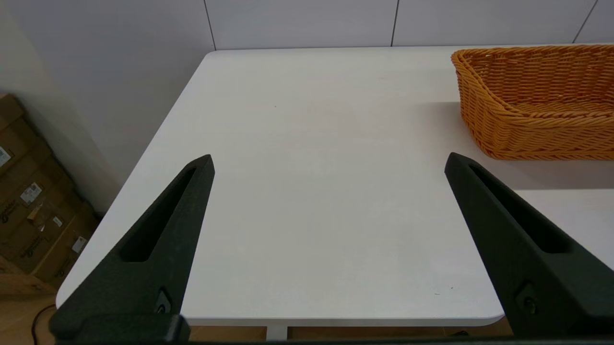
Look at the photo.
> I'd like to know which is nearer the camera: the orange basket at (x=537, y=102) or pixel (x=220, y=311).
Pixel (x=220, y=311), it seems.
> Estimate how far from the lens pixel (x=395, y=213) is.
Depth: 35.1cm.
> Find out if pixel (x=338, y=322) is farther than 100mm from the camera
Yes
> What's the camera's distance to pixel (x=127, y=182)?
Roughly 38.6cm from the viewpoint.
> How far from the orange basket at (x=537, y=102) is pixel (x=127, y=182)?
Straight line: 62.4cm.
